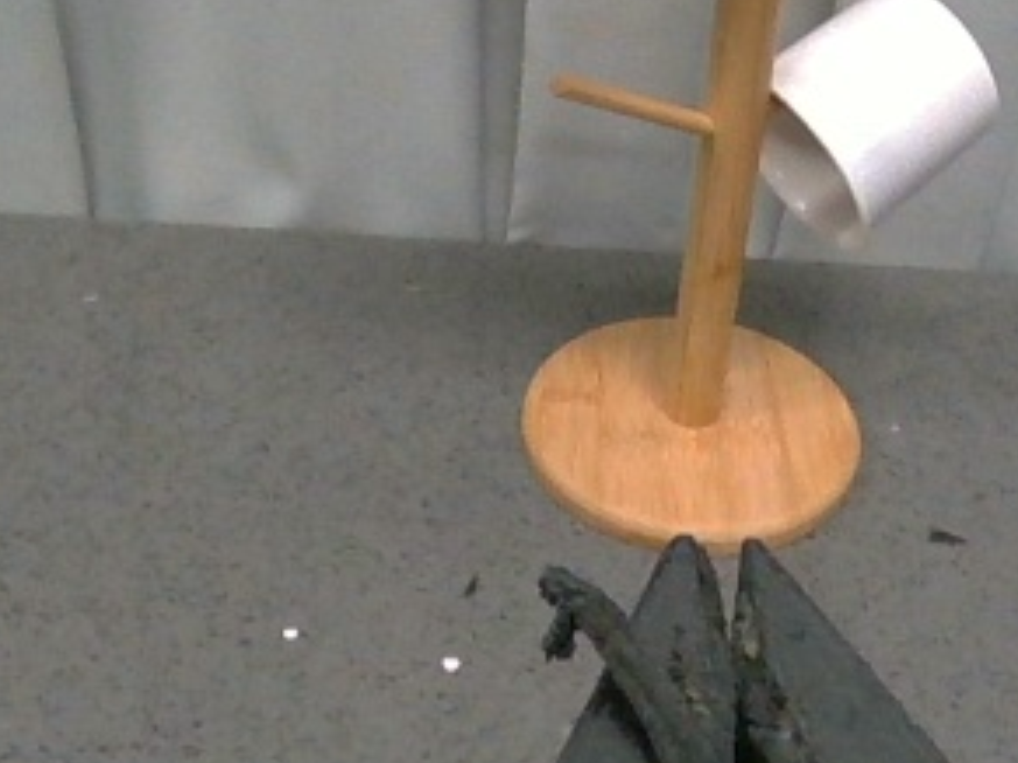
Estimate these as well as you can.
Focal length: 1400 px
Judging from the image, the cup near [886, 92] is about 3.6 in long.
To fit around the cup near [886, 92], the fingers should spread 2.5 in.
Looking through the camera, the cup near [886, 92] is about 18.0 in away.
